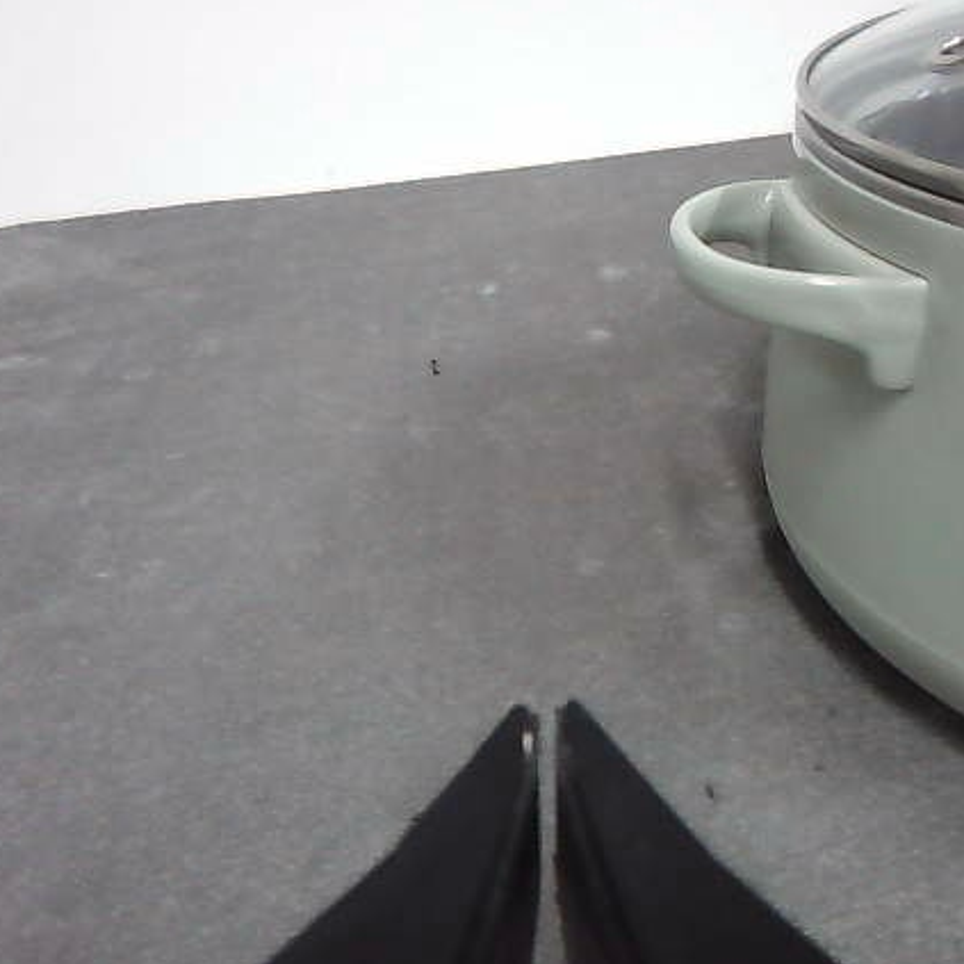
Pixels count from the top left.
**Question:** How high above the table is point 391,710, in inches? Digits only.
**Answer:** 0.0

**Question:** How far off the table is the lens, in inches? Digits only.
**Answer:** 8.3

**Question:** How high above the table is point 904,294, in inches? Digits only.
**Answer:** 4.8

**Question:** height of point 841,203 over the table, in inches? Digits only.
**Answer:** 5.1

